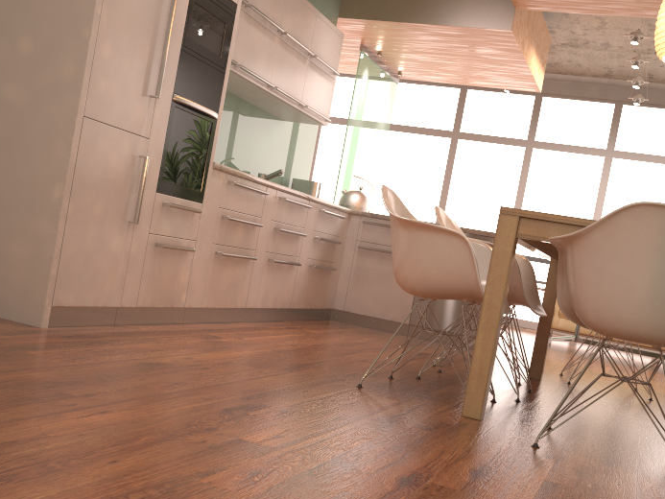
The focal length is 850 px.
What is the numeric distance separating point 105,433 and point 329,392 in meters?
1.31

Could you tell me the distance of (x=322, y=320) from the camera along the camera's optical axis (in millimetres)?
6640

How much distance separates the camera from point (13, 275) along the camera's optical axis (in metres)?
3.56

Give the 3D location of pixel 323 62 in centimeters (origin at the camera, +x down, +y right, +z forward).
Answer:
(-141, -7, 649)

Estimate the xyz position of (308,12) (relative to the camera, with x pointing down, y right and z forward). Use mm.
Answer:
(-1704, -174, 6194)

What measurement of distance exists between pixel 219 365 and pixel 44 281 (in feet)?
2.70

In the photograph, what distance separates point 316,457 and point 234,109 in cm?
439

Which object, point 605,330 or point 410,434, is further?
point 605,330

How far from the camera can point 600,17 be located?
348 inches

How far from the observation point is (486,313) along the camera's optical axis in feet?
10.5

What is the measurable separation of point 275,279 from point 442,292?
2331mm

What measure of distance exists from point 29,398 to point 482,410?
1.69 metres

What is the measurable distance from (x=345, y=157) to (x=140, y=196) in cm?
479

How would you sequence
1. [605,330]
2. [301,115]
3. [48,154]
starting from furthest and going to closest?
1. [301,115]
2. [48,154]
3. [605,330]

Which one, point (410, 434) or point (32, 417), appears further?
point (410, 434)

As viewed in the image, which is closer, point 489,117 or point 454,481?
point 454,481

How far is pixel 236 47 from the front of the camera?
530 centimetres

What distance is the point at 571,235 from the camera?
2866 mm

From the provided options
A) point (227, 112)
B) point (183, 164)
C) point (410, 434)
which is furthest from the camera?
point (227, 112)

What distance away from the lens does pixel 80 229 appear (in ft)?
11.9

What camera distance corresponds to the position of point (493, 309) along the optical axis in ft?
10.5

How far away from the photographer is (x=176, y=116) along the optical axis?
4204mm

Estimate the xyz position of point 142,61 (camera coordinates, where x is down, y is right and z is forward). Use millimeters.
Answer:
(-849, -861, 3866)
